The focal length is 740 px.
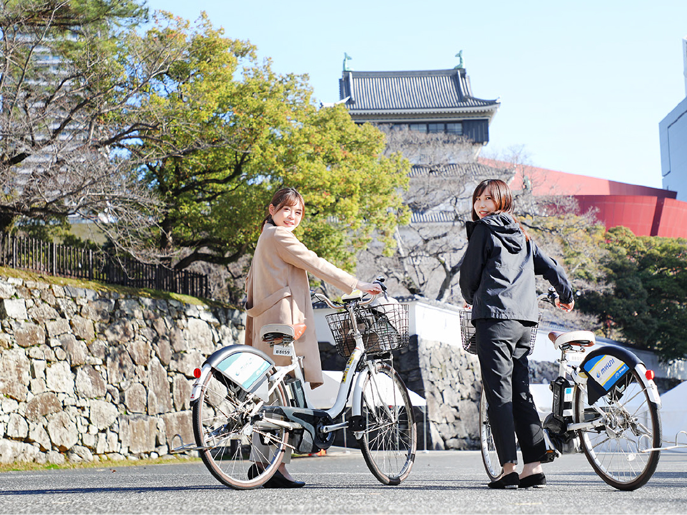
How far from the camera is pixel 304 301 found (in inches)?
163

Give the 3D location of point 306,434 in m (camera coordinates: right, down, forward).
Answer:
(-0.19, 0.90, 3.77)

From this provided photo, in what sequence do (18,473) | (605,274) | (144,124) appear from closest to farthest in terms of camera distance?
(18,473) → (144,124) → (605,274)

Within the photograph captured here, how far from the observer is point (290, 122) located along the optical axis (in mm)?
14762

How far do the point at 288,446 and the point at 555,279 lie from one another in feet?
5.46

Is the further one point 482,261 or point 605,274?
point 605,274

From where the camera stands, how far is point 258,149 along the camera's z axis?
1402 centimetres

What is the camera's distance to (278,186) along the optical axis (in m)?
14.3

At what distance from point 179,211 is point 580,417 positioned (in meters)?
11.7

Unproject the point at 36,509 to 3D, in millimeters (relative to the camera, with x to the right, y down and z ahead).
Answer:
(-1171, 961, 2831)

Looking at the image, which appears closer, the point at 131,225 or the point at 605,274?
the point at 131,225

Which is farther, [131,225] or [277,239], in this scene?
[131,225]

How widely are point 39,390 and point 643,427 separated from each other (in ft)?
32.1

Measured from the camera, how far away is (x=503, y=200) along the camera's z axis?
3.98m

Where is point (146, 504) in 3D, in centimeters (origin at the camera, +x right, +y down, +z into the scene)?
(-77, 97, 292)

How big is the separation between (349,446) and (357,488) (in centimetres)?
1409

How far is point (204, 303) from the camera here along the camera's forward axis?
50.8ft

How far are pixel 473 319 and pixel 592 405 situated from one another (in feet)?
2.48

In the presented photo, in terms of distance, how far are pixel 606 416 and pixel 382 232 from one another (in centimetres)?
1483

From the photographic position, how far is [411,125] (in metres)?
37.4

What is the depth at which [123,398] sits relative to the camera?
12.7 m

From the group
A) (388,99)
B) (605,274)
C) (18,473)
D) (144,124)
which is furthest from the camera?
(388,99)

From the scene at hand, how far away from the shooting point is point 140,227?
41.2 feet
